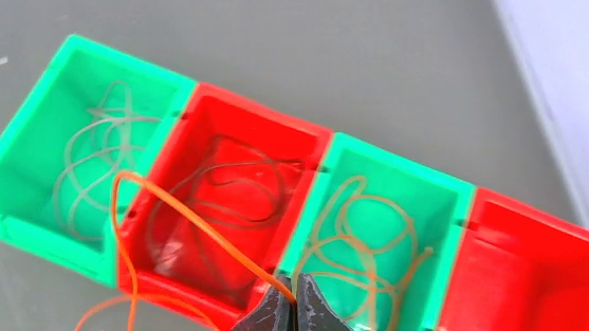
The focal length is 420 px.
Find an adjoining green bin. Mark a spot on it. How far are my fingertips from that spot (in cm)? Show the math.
Where the fingertips would meet: pixel (295, 282), depth ≈ 14.9 cm
Adjoining green bin: pixel (43, 206), depth ≈ 38.2 cm
Forward = object depth - fingertip depth = 38.2 - 14.9 = 23.3 cm
Right of the fingertips ≈ -24.0 cm
Down from the fingertips ≈ -3.9 cm
Distance = sqrt(forward^2 + right^2 + down^2) = sqrt(23.3^2 + (-24.0)^2 + (-3.9)^2) = 33.7 cm
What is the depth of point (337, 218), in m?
0.39
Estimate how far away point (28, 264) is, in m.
0.37
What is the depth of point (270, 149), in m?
0.39
